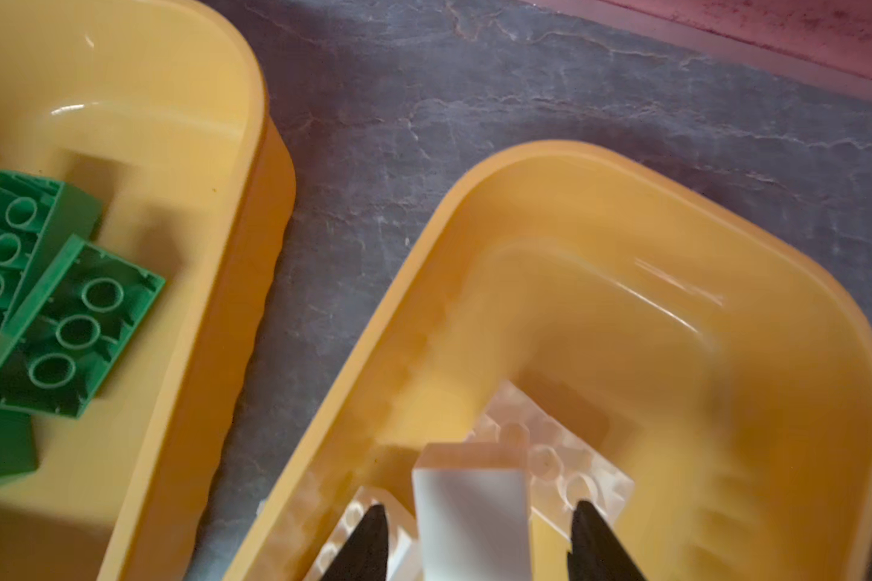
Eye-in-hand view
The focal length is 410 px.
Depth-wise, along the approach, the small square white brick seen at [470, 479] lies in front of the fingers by 0.014 metres.
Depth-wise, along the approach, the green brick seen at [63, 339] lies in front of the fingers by 0.076 metres.
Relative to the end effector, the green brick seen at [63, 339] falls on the left.
